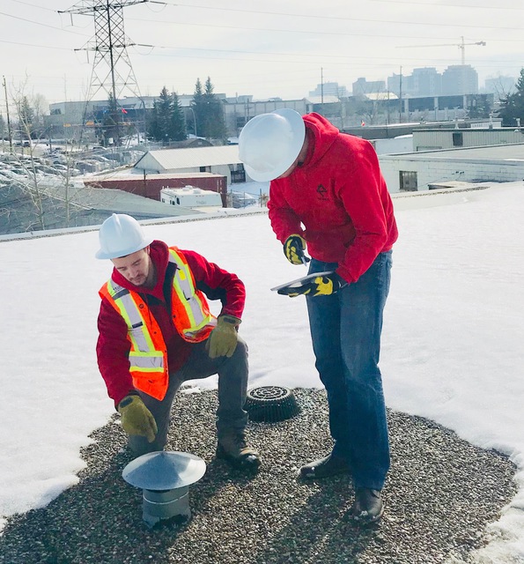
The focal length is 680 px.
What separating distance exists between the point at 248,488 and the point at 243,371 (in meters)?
0.58

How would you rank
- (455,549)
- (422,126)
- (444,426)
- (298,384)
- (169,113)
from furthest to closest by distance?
(169,113), (422,126), (298,384), (444,426), (455,549)

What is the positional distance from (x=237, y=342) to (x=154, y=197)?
30.4m

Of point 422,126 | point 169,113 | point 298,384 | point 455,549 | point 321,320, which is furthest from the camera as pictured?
point 169,113

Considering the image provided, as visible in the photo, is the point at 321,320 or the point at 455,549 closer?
the point at 455,549

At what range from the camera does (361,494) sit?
2.83m

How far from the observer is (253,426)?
12.4 feet

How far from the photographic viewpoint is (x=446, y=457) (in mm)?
3312

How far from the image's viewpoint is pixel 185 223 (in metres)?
11.9

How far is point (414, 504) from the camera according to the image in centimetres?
292

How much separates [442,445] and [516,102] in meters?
50.3

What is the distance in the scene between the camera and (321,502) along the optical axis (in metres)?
2.97

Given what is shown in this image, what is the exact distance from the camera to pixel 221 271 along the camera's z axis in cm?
350

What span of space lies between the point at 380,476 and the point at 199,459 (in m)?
0.78

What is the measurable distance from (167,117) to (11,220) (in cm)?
3498

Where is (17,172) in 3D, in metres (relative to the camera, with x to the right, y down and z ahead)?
(-13.25, -5.93, 36.59)

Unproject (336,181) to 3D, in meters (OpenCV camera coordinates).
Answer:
(0.30, -0.40, 2.72)

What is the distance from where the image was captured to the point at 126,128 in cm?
4188

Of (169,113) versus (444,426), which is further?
(169,113)

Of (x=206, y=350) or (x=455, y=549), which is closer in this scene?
(x=455, y=549)

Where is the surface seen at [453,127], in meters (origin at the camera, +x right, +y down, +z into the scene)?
(12.98, -10.45, 45.72)

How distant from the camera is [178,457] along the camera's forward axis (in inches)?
114

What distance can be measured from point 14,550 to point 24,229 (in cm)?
2347
